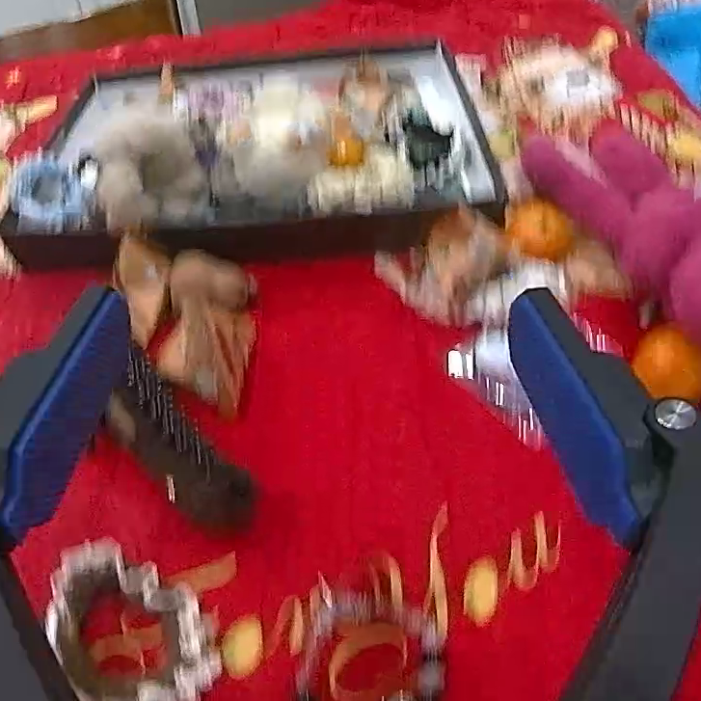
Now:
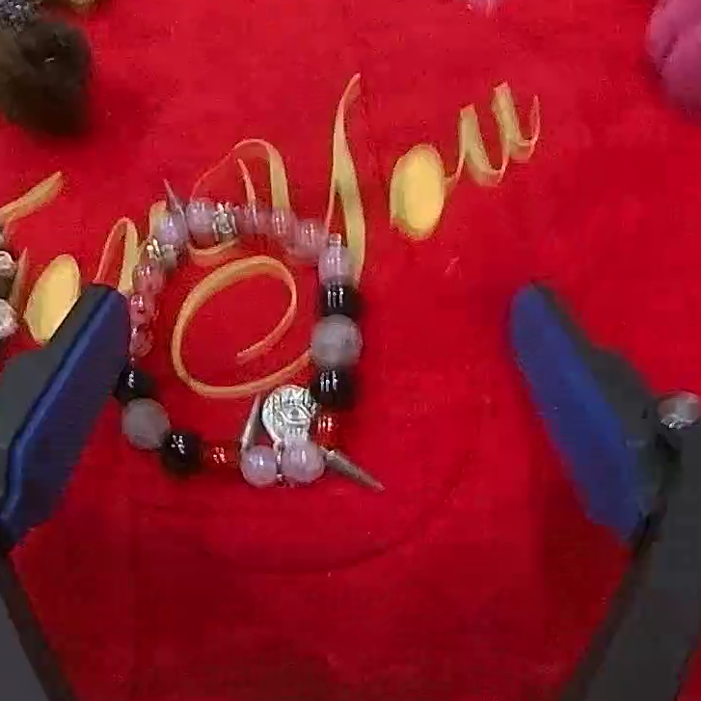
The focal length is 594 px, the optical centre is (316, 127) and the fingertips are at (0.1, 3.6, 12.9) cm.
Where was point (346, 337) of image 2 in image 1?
[437, 681]
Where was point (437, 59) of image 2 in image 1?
[498, 489]
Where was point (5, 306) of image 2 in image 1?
[211, 653]
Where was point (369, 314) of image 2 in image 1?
[451, 671]
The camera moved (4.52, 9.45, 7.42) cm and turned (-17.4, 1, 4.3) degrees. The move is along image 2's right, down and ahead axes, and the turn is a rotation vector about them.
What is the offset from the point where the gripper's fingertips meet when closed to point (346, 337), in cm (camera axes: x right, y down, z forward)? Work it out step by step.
In image 1: (437, 681)
Lens distortion: too large to triangulate
Estimated depth ≈ 11.0 cm
Right of the camera = (x - centre x) * depth / focal length = (346 - 316) * 11.0 / 594 = 0.6 cm
Down from the camera = (y - centre y) * depth / focal length = (337 - 127) * 11.0 / 594 = 3.9 cm
Offset = (right, down, depth) - fingertips = (0.6, 3.9, 11.0) - (0.1, 3.6, 12.9) = (0.5, 0.3, -1.9) cm
If I closed now, would that point be between the fingertips? yes
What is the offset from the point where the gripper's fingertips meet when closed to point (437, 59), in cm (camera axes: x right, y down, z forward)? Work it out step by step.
In image 1: (498, 489)
Lens distortion: too large to triangulate
Estimated depth ≈ 15.9 cm
Right of the camera = (x - centre x) * depth / focal length = (437 - 316) * 15.9 / 594 = 3.2 cm
Down from the camera = (y - centre y) * depth / focal length = (59 - 127) * 15.9 / 594 = -1.8 cm
Offset = (right, down, depth) - fingertips = (3.2, -1.8, 15.9) - (0.1, 3.6, 12.9) = (3.1, -5.4, 3.0) cm
If I closed now, would that point be between the fingertips? no
